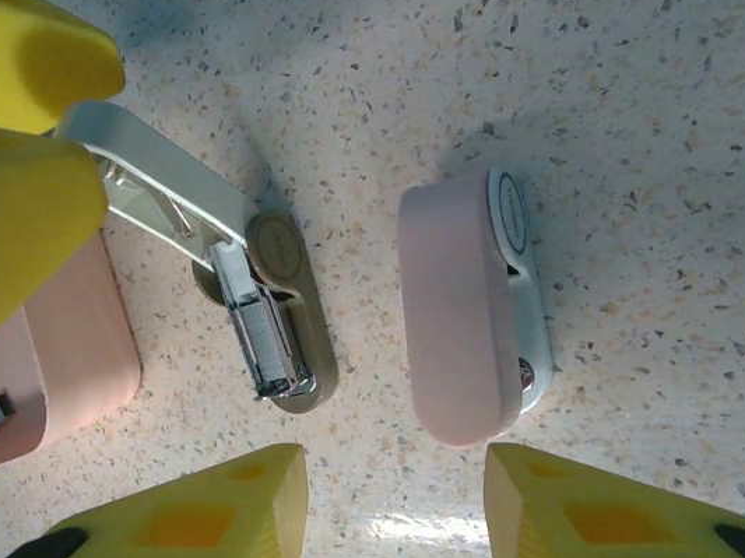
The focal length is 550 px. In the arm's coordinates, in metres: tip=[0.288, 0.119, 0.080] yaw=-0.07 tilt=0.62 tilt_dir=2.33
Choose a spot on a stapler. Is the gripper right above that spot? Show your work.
Stapler: at (249, 258)
Where the gripper would land: (456, 418)
Offset right in the picture ≈ -0.072 m
Offset up in the picture ≈ 0.034 m
Picture right, in the arm's axes = (cos(yaw), sin(yaw)) = (cos(-0.07), sin(-0.07)) = (0.998, -0.070)
Picture up, in the arm's axes = (-sin(yaw), cos(yaw)) = (0.070, 0.998)
Move = offset right * picture right + offset up * picture up = -0.072 * (0.998, -0.070) + 0.034 * (0.070, 0.998) = (-0.069, 0.039) m
New position = tip + move = (0.288, 0.119) + (-0.069, 0.039) = (0.219, 0.158) m
Distance to move = sqrt((-0.069)^2 + 0.039^2) = 0.079 m
Lined up (within 0.02 m)? 0.079 >= 0.02, so no
